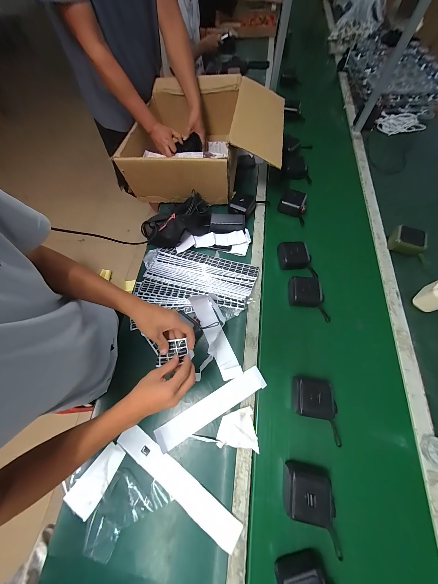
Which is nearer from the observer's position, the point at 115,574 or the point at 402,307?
the point at 115,574

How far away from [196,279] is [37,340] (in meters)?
0.450

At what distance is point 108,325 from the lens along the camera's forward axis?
554 mm

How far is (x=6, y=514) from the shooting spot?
0.280m

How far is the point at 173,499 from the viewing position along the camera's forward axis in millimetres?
465

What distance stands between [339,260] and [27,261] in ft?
2.894

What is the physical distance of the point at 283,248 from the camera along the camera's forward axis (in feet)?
2.254

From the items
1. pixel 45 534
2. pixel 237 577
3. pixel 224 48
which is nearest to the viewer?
pixel 237 577

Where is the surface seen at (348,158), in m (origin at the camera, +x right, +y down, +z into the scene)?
(0.652, -0.673, 1.003)

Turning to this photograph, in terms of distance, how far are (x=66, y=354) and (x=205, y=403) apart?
14.20 inches

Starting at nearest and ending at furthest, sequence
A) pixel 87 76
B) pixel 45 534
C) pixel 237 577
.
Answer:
pixel 237 577 < pixel 45 534 < pixel 87 76

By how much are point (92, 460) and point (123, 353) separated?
25.8 cm

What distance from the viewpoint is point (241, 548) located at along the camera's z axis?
0.432m

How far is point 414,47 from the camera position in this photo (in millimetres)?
920

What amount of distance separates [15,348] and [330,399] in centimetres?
60.9

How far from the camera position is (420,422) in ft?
1.642

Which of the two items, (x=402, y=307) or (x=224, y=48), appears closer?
(x=402, y=307)

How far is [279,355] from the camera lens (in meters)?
0.599

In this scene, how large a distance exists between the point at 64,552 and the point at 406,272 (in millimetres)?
1181

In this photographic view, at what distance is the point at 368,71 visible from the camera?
96.8 cm

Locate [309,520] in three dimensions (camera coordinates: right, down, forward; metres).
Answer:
(0.186, 0.469, 0.408)

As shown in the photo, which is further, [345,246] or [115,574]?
[345,246]

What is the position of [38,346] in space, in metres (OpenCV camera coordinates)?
(-0.254, 0.077, 0.279)
